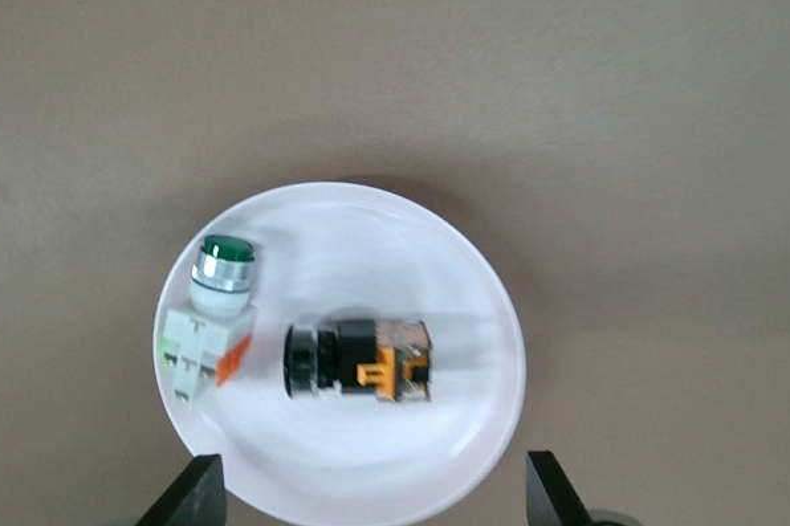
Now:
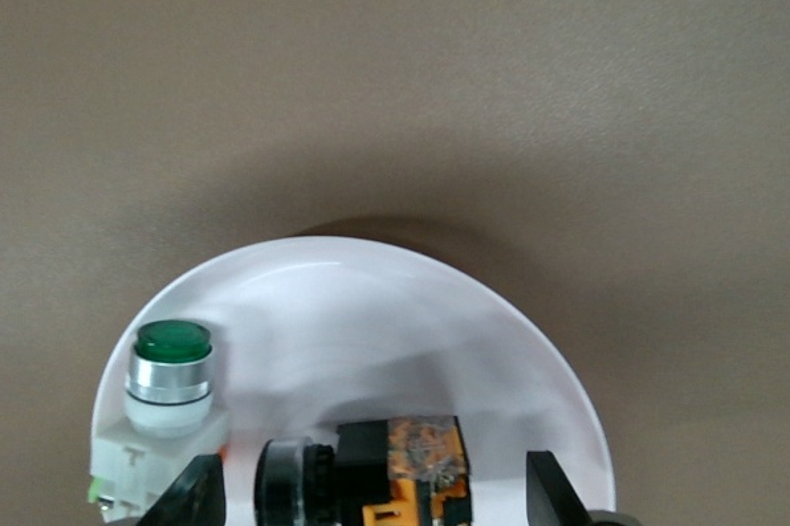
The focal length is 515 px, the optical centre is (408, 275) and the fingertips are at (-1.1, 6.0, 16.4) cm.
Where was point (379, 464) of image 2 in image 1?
[370, 337]
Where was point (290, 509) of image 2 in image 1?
[309, 368]
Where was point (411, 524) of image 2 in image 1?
[389, 381]
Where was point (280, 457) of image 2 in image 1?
[301, 335]
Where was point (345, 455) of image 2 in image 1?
[347, 332]
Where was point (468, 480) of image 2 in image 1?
[429, 353]
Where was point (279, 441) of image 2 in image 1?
[299, 325]
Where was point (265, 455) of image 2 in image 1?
[291, 332]
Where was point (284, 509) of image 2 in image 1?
[305, 367]
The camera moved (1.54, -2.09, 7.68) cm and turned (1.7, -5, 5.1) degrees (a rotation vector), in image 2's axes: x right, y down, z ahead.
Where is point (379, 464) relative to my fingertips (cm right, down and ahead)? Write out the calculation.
Same point in image 1: (370, 337)
Lens distortion: small
Corrected for the turn = (370, 337) rotated by (-1.7, 5, -5.1) degrees = (421, 354)
Disparity in y = 354 − 464 = -110 px
Pixels from centre = 354 − 275 = 79 px
Depth = (focal length × move down − pixels from centre × move ahead) ÷ disparity = (515 × (-2.09) − 79 × 7.68) ÷ (-110) = (-1076.35 − 606.72) ÷ (-110) = -1683.07 ÷ (-110) = 15.3 cm
Right of the camera = (x − centre x) × depth ÷ focal length = (379 − 408) × 15.3 ÷ 515 = -0.9 cm
Down from the camera = (y − centre y) × depth ÷ focal length = (464 − 275) × 15.3 ÷ 515 = 5.6 cm
From the fingertips = (right, down, depth) − fingertips = (-0.9, 5.6, 15.3) − (-1.1, 6.0, 16.4) = (0.2, -0.4, -1.1) cm
Between the fingers? yes
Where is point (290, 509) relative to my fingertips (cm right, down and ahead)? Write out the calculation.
Same point in image 1: (309, 368)
Lens distortion: small
Corrected for the turn = (309, 368) rotated by (-1.7, 5, -5.1) degrees = (364, 389)
Disparity in y = 389 − 509 = -120 px
Pixels from centre = 389 − 275 = 114 px
Depth = (focal length × move down − pixels from centre × move ahead) ÷ disparity = (515 × (-2.09) − 114 × 7.68) ÷ (-120) = (-1076.35 − 875.52) ÷ (-120) = -1951.87 ÷ (-120) = 16.3 cm
Right of the camera = (x − centre x) × depth ÷ focal length = (290 − 408) × 16.3 ÷ 515 = -3.7 cm
Down from the camera = (y − centre y) × depth ÷ focal length = (509 − 275) × 16.3 ÷ 515 = 7.4 cm
From the fingertips = (right, down, depth) − fingertips = (-3.7, 7.4, 16.3) − (-1.1, 6.0, 16.4) = (-2.6, 1.4, -0.1) cm
Between the fingers? maybe
